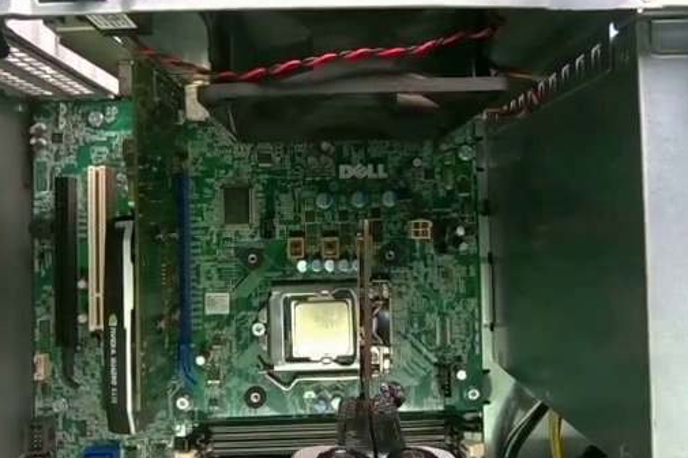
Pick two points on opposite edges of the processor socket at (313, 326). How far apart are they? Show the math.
Actual size ~ 4.7 cm
Endpoints: (313, 284), (313, 372)
Apparent size = 372 - 284 = 88 px
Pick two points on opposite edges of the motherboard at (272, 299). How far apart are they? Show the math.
Actual size ~ 24.3 cm
Endpoints: (34, 291), (478, 306)
Apparent size = sqrt((478 - 34)**2 + (306 - 291)**2) = 444 px
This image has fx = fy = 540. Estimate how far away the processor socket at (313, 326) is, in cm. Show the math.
Depth = focal length * actual size / apparent size = 540 * 4.7 / 88 = 28.8 cm
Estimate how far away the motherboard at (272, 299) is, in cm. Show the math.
Depth = focal length * actual size / apparent size = 540 * 24.3 / 444 = 29.6 cm
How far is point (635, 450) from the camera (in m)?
0.164
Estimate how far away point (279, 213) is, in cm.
29.7
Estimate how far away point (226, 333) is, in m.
0.294
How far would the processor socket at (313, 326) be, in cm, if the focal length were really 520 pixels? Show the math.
Depth = focal length * actual size / apparent size = 520 * 4.7 / 88 = 27.8 cm
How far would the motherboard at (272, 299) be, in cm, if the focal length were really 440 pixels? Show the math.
Depth = focal length * actual size / apparent size = 440 * 24.3 / 444 = 24.1 cm
